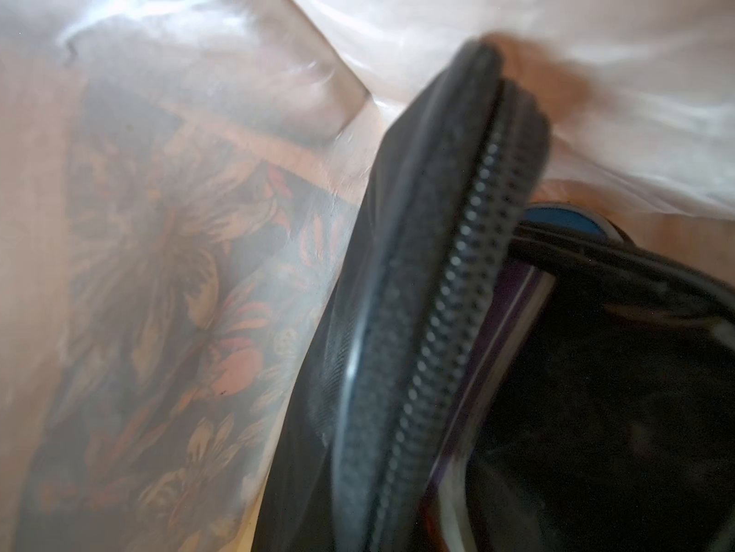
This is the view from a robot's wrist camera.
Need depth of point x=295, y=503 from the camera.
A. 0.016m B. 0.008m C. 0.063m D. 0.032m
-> C
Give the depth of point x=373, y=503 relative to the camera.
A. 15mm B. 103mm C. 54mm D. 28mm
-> C
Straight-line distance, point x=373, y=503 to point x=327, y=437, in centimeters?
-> 1.3cm.
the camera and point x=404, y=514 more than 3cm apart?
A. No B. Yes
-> B
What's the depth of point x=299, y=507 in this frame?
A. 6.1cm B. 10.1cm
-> A
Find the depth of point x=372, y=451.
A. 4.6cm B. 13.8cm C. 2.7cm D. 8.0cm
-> A
